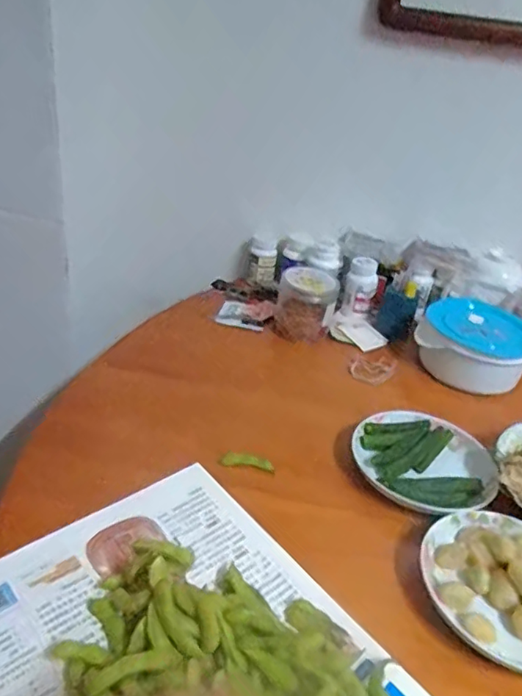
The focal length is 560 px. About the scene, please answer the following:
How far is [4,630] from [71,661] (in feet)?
0.203

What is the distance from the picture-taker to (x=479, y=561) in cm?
48.7

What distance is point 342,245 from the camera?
0.940 m

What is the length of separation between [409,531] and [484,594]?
3.25 inches

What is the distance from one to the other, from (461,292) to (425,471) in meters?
0.400

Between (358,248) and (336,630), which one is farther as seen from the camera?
(358,248)

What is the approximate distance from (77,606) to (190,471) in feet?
0.558

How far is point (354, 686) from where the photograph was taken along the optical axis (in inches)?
15.68

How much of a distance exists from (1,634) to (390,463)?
1.291ft

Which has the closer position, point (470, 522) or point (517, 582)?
point (517, 582)

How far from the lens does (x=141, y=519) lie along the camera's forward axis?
0.511 m

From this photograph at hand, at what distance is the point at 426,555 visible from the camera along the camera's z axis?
49.2 cm

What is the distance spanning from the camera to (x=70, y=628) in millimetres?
418

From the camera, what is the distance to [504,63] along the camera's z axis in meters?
0.933

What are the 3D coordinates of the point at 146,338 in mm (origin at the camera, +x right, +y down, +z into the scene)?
(-155, -13, 752)

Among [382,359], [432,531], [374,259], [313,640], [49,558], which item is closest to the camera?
[313,640]

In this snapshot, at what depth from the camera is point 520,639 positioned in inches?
17.35

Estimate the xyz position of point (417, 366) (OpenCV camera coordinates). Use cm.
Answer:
(23.0, 2.7, 82.1)

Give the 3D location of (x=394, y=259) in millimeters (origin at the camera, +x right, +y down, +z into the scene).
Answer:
(223, -147, 937)

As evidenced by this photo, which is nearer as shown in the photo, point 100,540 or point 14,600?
point 14,600

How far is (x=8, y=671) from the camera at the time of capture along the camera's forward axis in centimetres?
38.5

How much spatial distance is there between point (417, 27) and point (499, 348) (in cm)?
51.0

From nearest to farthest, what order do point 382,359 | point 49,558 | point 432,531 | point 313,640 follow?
point 313,640 → point 49,558 → point 432,531 → point 382,359
